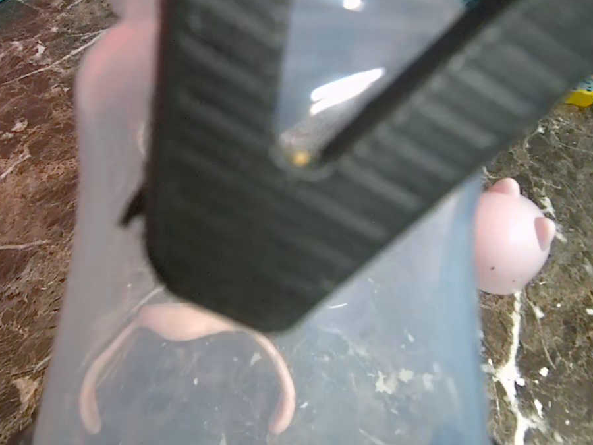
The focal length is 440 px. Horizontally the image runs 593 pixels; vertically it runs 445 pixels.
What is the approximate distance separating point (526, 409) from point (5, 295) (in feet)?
1.123

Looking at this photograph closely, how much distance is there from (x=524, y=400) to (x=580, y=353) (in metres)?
0.059

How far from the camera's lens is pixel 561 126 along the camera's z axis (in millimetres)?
476

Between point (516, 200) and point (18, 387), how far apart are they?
0.345 metres

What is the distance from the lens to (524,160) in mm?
438

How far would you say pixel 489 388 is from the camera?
0.309 m

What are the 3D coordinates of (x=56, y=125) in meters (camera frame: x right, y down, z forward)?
(-0.216, -0.082, 0.370)

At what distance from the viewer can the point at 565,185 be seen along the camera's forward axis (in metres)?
0.426

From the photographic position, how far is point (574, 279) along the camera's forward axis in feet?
1.212

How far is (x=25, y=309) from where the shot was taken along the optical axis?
0.279 meters

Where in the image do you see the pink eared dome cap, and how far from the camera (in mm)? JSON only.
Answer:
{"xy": [512, 242], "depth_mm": 326}

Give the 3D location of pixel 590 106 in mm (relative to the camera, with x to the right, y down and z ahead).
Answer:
(306, -117, 502)

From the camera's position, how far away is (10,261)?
0.295 m

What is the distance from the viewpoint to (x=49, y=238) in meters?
0.309
